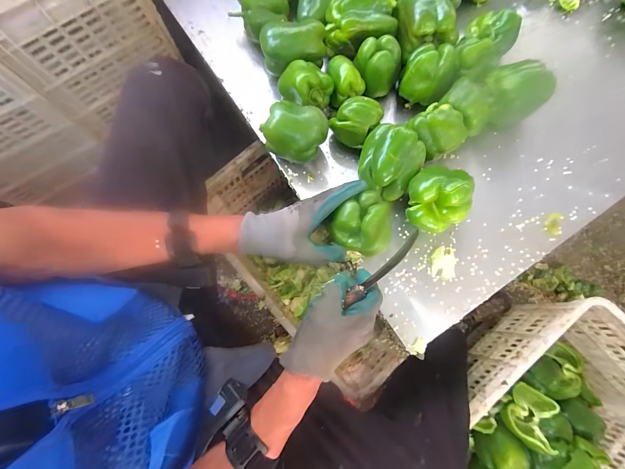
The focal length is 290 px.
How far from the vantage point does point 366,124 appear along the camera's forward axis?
0.472 m

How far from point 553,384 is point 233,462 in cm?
71.1

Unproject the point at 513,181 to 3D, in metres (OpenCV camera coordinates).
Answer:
(0.354, -0.094, 0.503)

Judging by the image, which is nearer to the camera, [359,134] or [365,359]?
[359,134]

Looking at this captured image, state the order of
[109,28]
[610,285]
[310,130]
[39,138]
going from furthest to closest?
[610,285] > [39,138] > [109,28] > [310,130]

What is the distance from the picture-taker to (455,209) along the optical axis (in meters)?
0.406

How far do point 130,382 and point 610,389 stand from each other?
1.009 meters

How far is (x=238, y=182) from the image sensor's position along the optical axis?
664 mm

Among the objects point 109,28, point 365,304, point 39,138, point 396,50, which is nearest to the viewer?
point 365,304

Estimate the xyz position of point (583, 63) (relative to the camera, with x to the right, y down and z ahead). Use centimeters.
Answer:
(53.1, -33.7, 55.9)

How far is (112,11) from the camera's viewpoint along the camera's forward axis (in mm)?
548

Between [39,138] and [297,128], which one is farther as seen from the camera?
[39,138]

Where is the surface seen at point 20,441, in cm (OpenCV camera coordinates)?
(-17.1, 12.1, 17.2)

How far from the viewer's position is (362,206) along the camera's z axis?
417mm

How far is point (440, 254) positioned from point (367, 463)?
31.2 cm

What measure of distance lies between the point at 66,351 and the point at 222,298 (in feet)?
1.920

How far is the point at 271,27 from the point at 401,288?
0.490 metres

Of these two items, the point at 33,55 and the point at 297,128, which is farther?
the point at 33,55

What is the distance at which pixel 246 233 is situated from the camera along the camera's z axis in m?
0.397

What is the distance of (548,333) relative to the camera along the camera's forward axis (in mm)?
538

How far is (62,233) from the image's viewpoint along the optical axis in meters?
0.323

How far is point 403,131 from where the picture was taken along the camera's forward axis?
0.438 meters

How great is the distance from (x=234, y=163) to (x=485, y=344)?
718 millimetres
